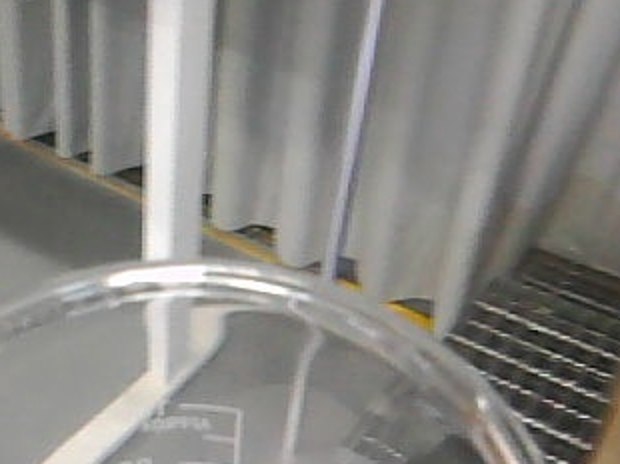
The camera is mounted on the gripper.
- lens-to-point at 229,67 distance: 178 cm
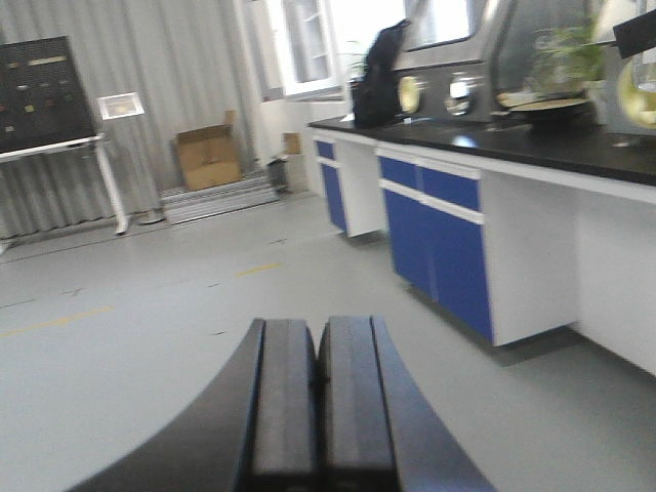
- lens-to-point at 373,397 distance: 9 cm
